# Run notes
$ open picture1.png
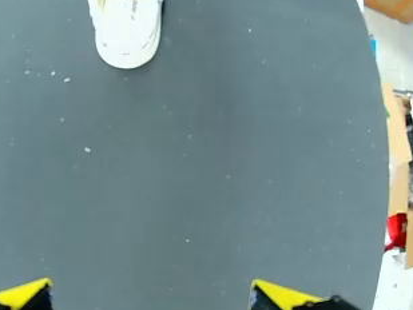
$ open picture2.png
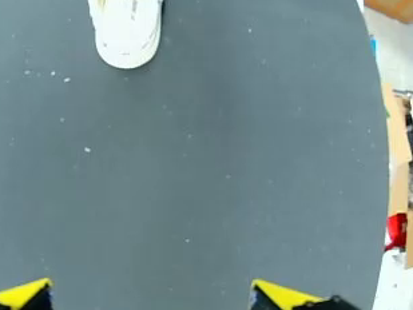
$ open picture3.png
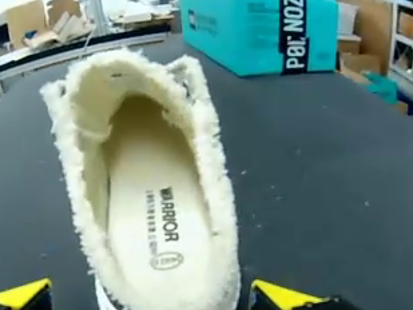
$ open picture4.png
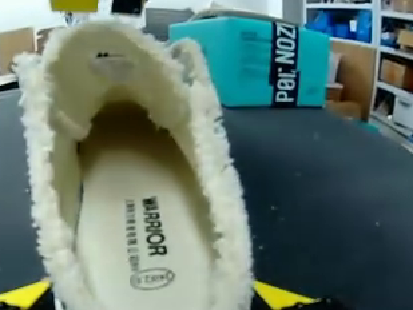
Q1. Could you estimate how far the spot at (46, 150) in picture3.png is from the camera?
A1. 28.4 cm.

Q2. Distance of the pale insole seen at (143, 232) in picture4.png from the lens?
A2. 11.8 cm.

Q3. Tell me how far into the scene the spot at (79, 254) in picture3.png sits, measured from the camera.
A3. 16.5 cm.

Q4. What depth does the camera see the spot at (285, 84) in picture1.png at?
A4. 36.4 cm.

